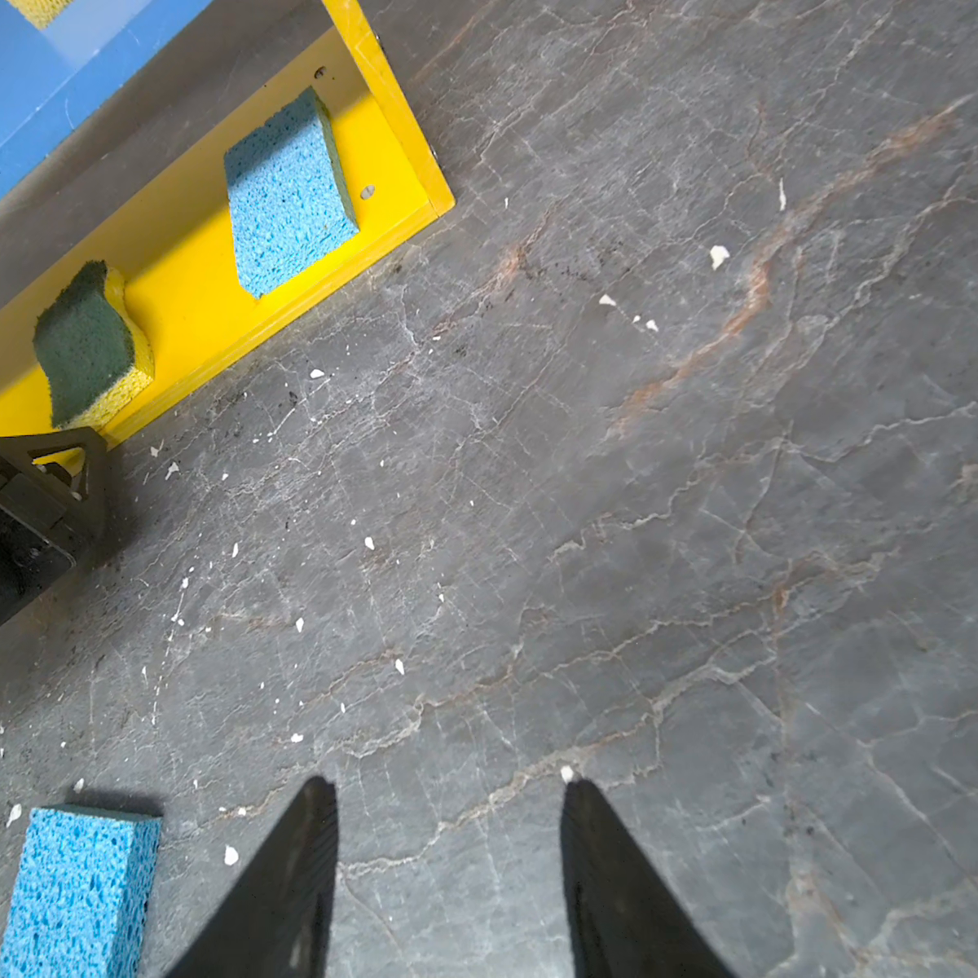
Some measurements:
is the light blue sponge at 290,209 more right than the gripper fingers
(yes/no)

no

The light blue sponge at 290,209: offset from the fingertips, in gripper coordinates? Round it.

left by 10 centimetres, up by 8 centimetres, forward by 29 centimetres

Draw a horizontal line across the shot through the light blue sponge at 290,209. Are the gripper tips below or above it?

below

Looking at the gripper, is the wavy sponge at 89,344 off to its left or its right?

left

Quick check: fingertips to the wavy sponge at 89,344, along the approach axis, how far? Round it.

29 centimetres

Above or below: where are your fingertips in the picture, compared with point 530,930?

above

